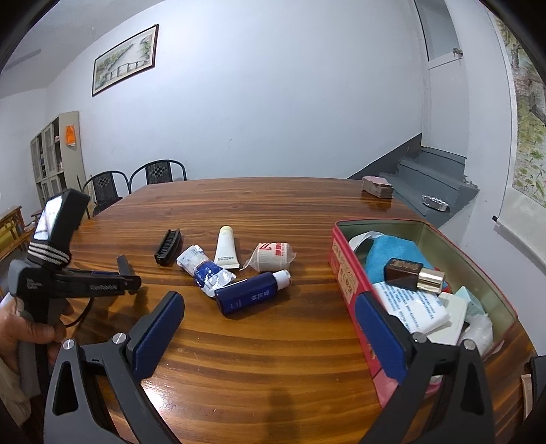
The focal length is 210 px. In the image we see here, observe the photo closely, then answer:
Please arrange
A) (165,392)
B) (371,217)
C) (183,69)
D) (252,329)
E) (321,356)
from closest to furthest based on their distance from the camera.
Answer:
1. (165,392)
2. (321,356)
3. (252,329)
4. (371,217)
5. (183,69)

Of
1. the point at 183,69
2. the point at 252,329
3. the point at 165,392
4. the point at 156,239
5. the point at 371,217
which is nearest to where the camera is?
the point at 165,392

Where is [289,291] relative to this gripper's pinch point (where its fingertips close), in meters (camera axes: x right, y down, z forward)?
(0.023, 0.033, 0.118)

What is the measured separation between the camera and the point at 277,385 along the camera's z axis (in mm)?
142

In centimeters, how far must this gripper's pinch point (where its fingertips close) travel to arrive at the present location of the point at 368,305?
6.1

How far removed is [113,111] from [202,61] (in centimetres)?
127.4

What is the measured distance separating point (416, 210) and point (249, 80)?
172.4 cm

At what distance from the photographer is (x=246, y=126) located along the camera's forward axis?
1.725m

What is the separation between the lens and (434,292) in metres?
0.131

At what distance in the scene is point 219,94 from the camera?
1.595m

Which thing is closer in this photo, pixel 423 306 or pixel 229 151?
pixel 423 306

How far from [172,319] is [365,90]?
2098mm

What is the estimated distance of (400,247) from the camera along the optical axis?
211 millimetres

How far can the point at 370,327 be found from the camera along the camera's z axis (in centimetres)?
8.8

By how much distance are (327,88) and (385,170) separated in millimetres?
950

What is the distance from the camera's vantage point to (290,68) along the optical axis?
142.5 centimetres

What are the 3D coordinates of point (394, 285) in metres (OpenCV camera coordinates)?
(0.114, 0.047, 0.162)

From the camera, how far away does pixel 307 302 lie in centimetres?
23.0

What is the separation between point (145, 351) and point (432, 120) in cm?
227.9

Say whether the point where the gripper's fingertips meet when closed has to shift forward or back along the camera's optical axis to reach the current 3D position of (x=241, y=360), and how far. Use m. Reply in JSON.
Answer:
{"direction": "forward", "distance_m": 0.035}

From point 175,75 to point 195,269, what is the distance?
222.1 centimetres

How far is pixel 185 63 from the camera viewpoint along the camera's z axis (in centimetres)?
144.1

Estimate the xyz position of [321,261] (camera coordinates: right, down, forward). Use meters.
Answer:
(0.077, 0.041, 0.299)

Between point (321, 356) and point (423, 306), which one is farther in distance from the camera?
point (321, 356)

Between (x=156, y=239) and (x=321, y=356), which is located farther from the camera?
(x=156, y=239)

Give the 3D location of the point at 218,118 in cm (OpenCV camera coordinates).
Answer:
(-47.2, -107.3, 170.7)

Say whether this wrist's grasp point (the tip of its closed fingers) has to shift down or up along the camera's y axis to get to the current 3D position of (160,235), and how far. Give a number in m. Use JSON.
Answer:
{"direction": "up", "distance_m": 0.033}
